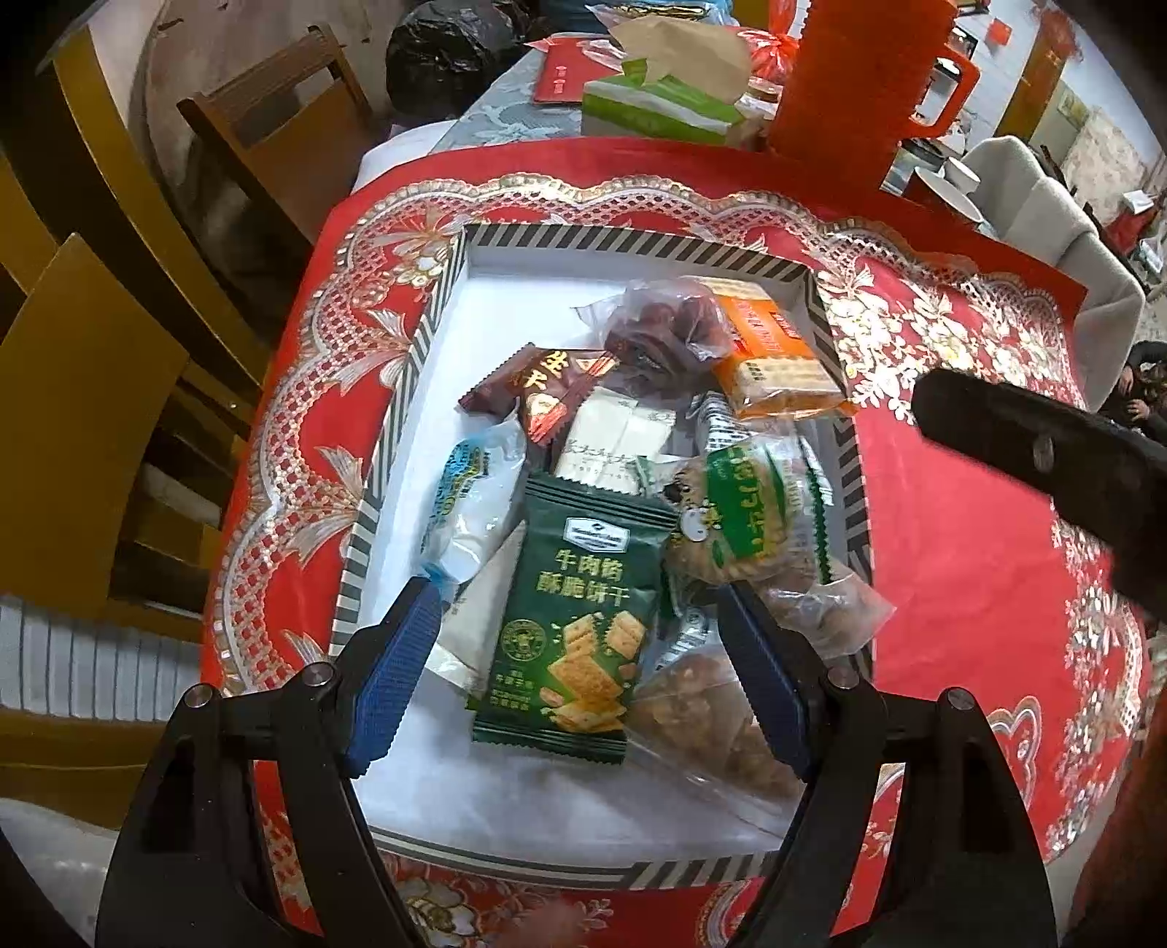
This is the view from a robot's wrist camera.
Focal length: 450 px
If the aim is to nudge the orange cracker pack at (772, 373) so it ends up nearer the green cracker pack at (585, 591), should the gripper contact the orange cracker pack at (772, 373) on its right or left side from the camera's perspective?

right

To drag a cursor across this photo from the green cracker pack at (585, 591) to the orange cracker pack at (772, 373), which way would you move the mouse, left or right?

right

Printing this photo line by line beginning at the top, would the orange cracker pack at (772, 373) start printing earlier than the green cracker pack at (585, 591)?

yes

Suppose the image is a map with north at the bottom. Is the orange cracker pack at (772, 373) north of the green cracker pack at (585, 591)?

no

